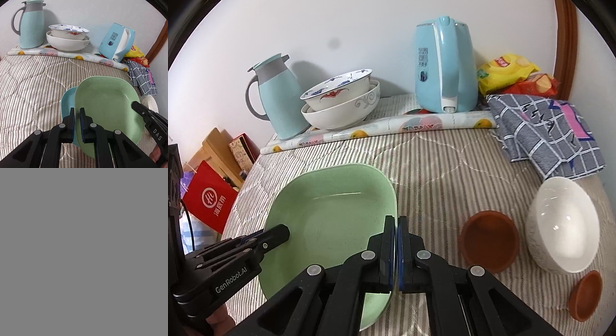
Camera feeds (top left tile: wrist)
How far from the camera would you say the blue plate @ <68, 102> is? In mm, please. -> About 180mm.
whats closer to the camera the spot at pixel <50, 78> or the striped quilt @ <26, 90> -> I'd say the striped quilt @ <26, 90>.
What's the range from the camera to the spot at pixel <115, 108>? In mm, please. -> That's 150mm.
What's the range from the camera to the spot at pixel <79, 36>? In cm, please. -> Its depth is about 26cm.
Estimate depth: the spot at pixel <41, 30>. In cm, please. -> Around 26cm.
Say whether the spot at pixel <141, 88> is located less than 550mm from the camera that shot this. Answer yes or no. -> yes
